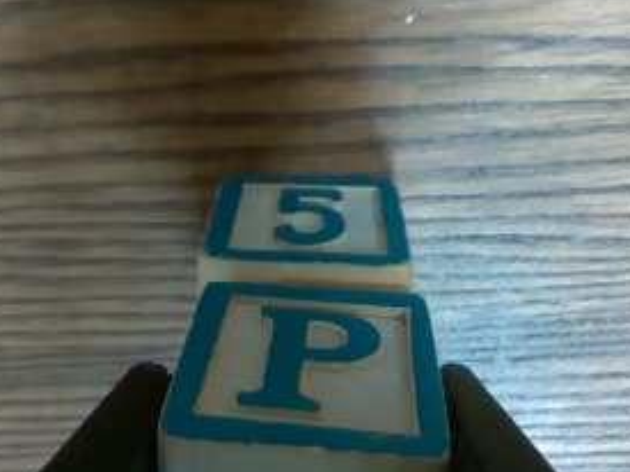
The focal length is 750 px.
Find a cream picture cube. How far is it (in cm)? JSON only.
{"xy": [305, 429], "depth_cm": 7.5}
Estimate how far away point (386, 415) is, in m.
0.077
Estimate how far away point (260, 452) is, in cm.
7.3
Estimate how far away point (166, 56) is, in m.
0.124
